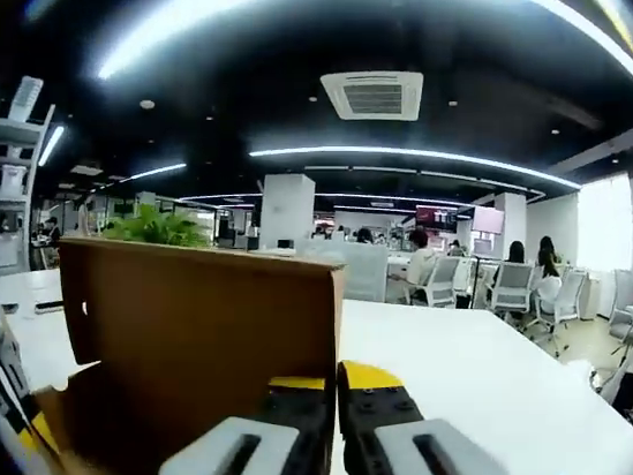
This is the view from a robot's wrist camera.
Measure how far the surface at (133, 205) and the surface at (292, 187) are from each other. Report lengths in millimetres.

A straight line from the surface at (133, 205) to the surface at (292, 187) would be 3895 mm long.

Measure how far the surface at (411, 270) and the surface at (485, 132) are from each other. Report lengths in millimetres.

A straight line from the surface at (411, 270) to the surface at (485, 132) would be 2224 mm long.

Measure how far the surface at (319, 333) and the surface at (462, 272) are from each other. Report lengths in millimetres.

A straight line from the surface at (319, 333) to the surface at (462, 272) would be 3108 mm long.

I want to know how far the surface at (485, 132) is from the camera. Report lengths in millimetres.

From where the picture was taken, the surface at (485, 132) is about 2472 mm away.

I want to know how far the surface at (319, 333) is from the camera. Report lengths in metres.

The surface at (319, 333) is at a depth of 0.098 m.

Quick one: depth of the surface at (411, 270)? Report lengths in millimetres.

The estimated depth of the surface at (411, 270) from the camera is 2398 mm.

